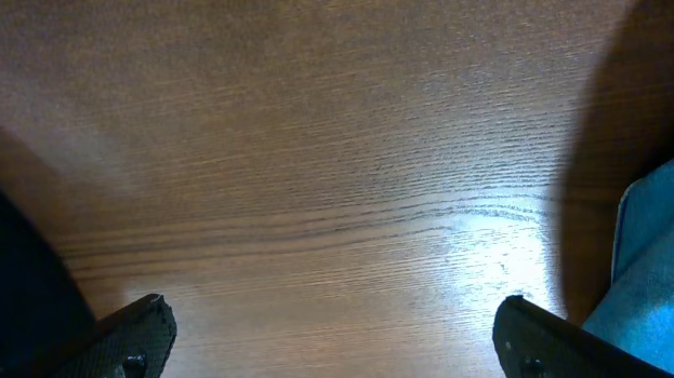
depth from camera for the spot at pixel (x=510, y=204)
That's 21.6 cm.
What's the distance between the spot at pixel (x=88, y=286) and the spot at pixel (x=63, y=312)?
Around 2.8 cm.
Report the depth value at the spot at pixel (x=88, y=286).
Close to 24.3 cm.
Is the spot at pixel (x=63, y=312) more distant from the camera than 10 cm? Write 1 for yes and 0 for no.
1
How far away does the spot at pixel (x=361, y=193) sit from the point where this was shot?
It's about 21.4 cm away.
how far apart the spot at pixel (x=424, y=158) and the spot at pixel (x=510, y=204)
approx 6.3 cm
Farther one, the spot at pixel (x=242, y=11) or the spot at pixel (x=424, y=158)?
The spot at pixel (x=424, y=158), I'd say.
